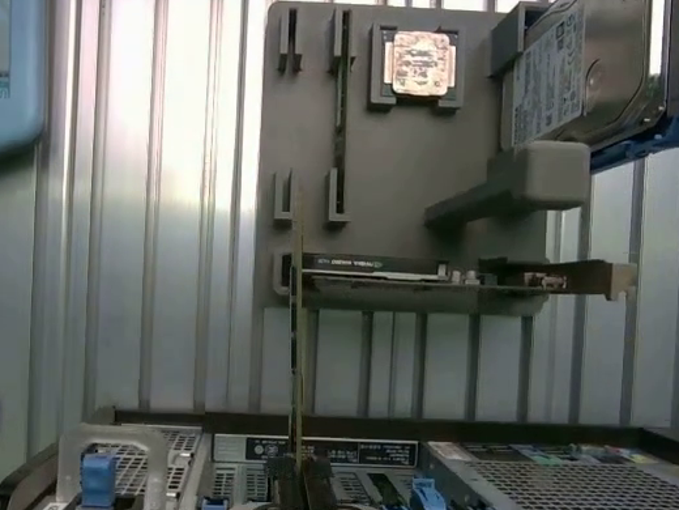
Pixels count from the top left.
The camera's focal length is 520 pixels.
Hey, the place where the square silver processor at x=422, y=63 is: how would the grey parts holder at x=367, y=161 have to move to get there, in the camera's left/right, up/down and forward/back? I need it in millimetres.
right 36 millimetres, then up 65 millimetres, then back 12 millimetres
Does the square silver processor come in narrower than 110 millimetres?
yep
